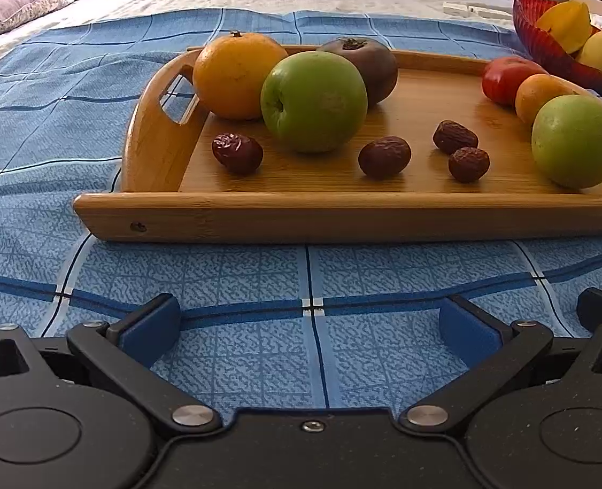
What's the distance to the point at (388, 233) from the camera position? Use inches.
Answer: 7.0 inches
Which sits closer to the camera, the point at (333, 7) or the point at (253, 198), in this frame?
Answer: the point at (253, 198)
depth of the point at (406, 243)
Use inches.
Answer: 7.3 inches
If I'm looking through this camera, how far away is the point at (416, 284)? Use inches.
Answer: 6.5 inches
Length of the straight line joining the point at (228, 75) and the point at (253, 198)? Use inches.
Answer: 4.1 inches
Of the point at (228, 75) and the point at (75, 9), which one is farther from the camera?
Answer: the point at (75, 9)
